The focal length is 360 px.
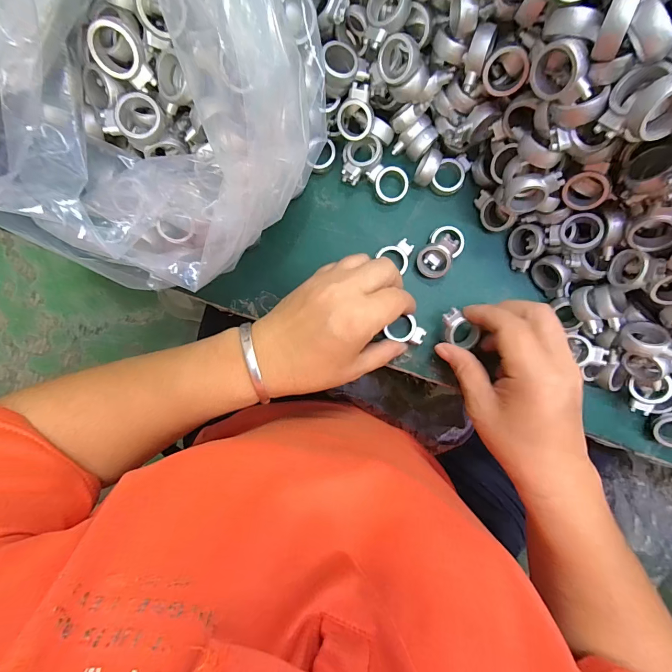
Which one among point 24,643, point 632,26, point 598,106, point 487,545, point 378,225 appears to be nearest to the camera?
point 24,643

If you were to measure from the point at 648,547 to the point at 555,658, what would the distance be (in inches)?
36.76

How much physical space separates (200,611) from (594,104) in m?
0.289

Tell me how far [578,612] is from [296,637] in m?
0.202

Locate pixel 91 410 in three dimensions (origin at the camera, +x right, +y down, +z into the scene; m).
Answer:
(-0.154, 0.047, 0.230)

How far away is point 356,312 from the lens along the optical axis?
22.5 cm

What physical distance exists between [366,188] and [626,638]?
0.347 meters

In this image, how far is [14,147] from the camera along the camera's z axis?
20.3cm

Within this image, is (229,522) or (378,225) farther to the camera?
(378,225)

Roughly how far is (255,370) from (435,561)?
0.149 meters

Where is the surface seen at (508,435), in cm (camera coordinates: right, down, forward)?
(10.9, 6.2, 22.9)

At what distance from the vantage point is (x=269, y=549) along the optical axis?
0.562 ft

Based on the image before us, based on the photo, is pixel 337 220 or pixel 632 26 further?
pixel 337 220

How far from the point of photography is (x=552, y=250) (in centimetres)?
27.2

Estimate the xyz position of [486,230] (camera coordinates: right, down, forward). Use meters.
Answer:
(0.120, -0.084, 0.289)

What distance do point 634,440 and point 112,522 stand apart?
360mm

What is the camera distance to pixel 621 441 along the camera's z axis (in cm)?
29.4

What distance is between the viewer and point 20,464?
0.179 meters

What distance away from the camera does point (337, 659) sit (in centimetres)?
13.9

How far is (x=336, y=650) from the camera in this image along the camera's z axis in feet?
0.461

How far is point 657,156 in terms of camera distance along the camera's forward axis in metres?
0.213

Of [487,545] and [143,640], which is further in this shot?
[487,545]

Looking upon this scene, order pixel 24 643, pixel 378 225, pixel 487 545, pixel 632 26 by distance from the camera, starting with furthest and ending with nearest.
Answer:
pixel 378 225 > pixel 487 545 > pixel 632 26 > pixel 24 643
